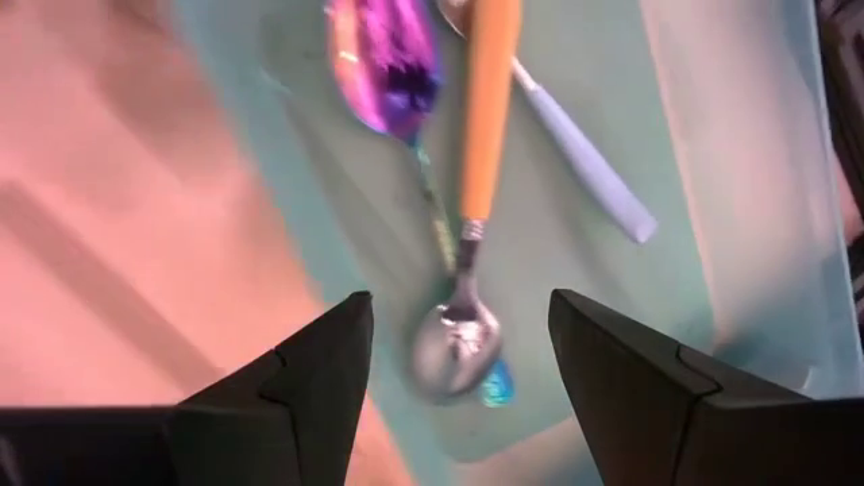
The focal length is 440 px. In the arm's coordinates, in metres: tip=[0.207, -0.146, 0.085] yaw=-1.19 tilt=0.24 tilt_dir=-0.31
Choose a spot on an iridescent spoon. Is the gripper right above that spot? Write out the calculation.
Iridescent spoon: pixel (385, 60)
Going straight down, the gripper lands at: (419, 246)
Gap right in the picture ≈ -0.016 m
Gap up in the picture ≈ 0.079 m
Picture right, in the arm's axes = (cos(yaw), sin(yaw)) = (cos(-1.19), sin(-1.19)) = (0.372, -0.928)
Picture up, in the arm's axes = (-sin(yaw), cos(yaw)) = (0.928, 0.372)
Move = gap right × picture right + gap up × picture up = -0.016 × (0.372, -0.928) + 0.079 × (0.928, 0.372) = (0.067, 0.044) m
Target = tip + move = (0.207, -0.146) + (0.067, 0.044) = (0.274, -0.102) m
Distance to move = √(0.067² + 0.044²) = 0.080 m
Lined up (within 0.02 m)? 0.080 ≥ 0.02, so no
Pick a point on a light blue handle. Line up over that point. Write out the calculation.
Light blue handle: pixel (623, 207)
Going straight down, the gripper lands at: (419, 246)
Gap right in the picture ≈ 0.100 m
Gap up in the picture ≈ 0.018 m
Picture right, in the arm's axes = (cos(yaw), sin(yaw)) = (cos(-1.19), sin(-1.19)) = (0.372, -0.928)
Picture up, in the arm's axes = (-sin(yaw), cos(yaw)) = (0.928, 0.372)
Move = gap right × picture right + gap up × picture up = 0.100 × (0.372, -0.928) + 0.018 × (0.928, 0.372) = (0.054, -0.086) m
Target = tip + move = (0.207, -0.146) + (0.054, -0.086) = (0.261, -0.232) m
Distance to move = √(0.054² + (-0.086)²) = 0.102 m
Lined up already (within 0.02 m)? 0.102 ≥ 0.02, so no
